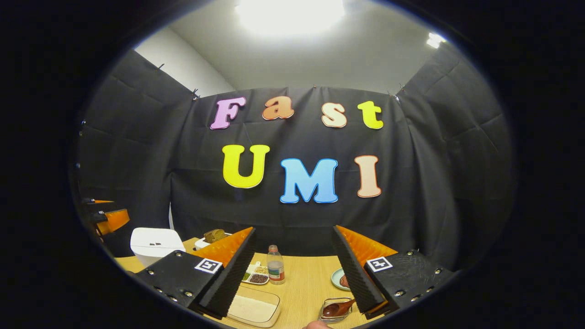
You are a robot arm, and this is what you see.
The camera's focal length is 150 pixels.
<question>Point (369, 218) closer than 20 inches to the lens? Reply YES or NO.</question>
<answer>NO</answer>
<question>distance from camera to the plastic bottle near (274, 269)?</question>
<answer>About 38.7 centimetres</answer>
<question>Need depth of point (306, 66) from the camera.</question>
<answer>About 184.6 centimetres</answer>
